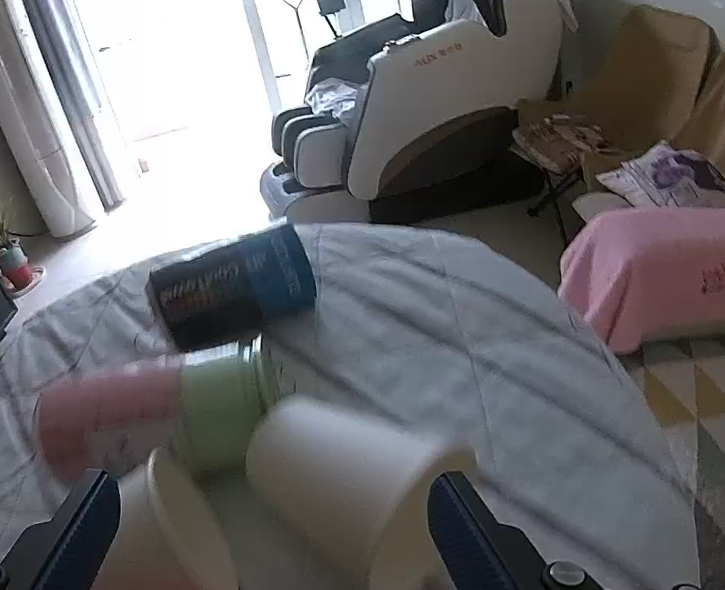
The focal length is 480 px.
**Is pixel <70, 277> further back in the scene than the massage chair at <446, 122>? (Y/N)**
Y.

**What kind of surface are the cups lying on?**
A table with a pale quilted cover

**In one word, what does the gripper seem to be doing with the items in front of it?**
Tidying

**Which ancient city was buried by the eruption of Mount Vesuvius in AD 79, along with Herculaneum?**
Pompeii

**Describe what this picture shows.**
A gripper reaches over a cloth-covered table with pale cups, a pink and green container and a dark blue and black item, with a massage chair and a bright doorway behind.

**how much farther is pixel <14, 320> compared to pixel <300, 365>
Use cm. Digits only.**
137

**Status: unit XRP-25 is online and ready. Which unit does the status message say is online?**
XRP-25

